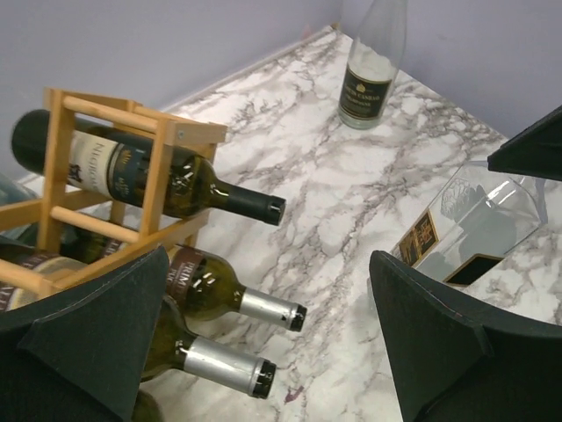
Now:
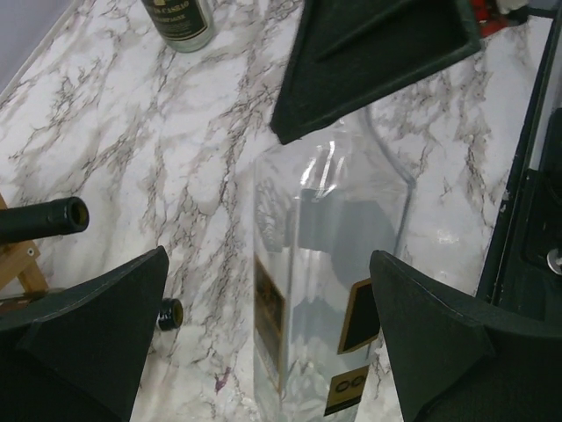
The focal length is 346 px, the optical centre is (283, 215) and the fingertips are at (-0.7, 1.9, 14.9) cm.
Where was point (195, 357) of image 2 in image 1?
[278, 364]
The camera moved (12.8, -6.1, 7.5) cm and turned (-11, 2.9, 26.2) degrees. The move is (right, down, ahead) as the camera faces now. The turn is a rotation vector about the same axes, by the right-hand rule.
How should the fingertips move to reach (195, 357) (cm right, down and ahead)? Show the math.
Same point in image 1: (278, 364)
Lens distortion: small
Without the rotation = (278, 364) rotated by (11, -2.9, -26.2) degrees = (310, 284)
Shift in x = 310 - 195 = 115 px
Pixels from centre = 310 - 283 = 27 px
Depth = (focal length × move right - pixels from centre × move ahead) / shift = (346 × 12.8 - 27 × 7.5) / 115 = (4428.8 - 202.5) / 115 = 4226.3 / 115 = 36.8 cm
Right of the camera ≈ -9.5 cm
Down from the camera ≈ 15.2 cm
Offset = (right, down, depth) - fingertips = (-9.5, 15.2, 36.8) - (-0.7, 1.9, 14.9) = (-8.8, 13.3, 21.9) cm
Between the fingers? no
